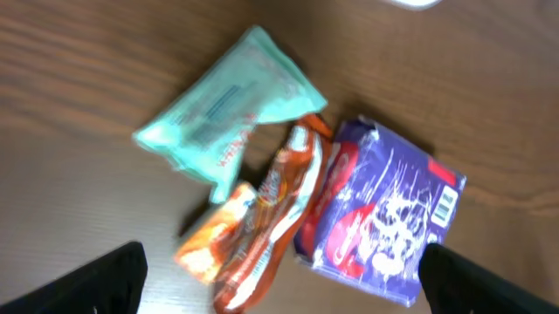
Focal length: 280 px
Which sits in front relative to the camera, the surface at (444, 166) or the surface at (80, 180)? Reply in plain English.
That would be the surface at (80, 180).
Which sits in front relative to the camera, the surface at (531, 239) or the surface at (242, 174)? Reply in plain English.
That would be the surface at (242, 174).
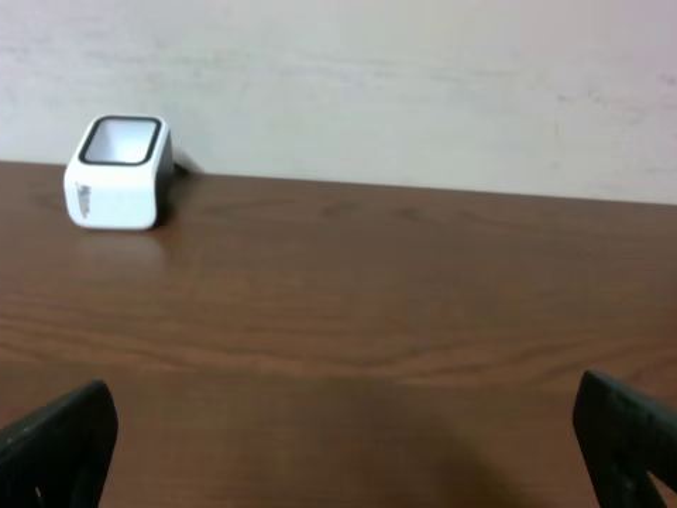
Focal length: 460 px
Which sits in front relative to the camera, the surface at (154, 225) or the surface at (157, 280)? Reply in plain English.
That would be the surface at (157, 280).
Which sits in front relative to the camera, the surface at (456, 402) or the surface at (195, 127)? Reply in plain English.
That would be the surface at (456, 402).
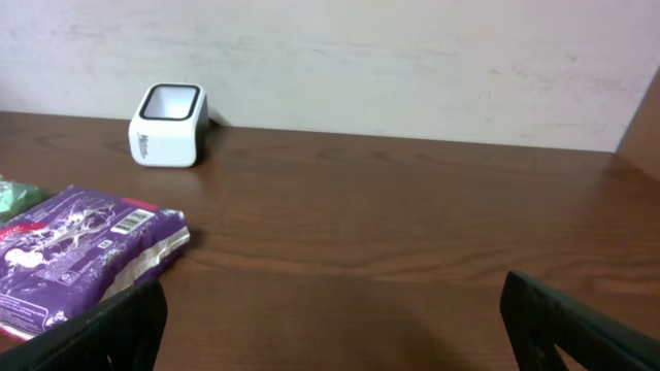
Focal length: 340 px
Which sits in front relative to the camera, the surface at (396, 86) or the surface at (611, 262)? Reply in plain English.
That would be the surface at (611, 262).
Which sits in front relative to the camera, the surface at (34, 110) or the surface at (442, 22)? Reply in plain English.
That would be the surface at (442, 22).
